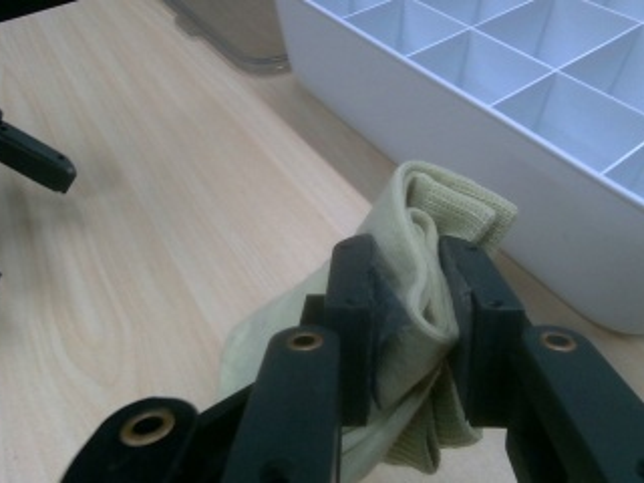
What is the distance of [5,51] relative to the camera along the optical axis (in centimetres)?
39.7

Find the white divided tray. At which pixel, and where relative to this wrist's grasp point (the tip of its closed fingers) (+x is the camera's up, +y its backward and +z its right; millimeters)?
(502, 131), offset (49, -53, 50)

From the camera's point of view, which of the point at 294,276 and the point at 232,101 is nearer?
the point at 294,276

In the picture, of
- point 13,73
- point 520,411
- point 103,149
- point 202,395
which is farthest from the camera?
point 13,73

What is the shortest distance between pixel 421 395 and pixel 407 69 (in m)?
0.154

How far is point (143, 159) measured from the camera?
0.970ft

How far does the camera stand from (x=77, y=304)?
23.3cm

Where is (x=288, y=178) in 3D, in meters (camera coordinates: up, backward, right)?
(0.039, -0.272, -0.020)

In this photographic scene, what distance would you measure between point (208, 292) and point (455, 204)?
0.514 feet

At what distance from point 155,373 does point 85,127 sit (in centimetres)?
20.3

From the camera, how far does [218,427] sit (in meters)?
0.064

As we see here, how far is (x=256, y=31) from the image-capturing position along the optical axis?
1.246 feet

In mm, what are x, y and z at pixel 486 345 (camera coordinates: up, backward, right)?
(-17, -70, 27)

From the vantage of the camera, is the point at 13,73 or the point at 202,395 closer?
the point at 202,395

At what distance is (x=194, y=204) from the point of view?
267 millimetres

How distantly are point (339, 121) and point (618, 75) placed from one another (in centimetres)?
18.1

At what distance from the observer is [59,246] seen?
0.258 metres

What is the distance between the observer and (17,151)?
9.59 inches
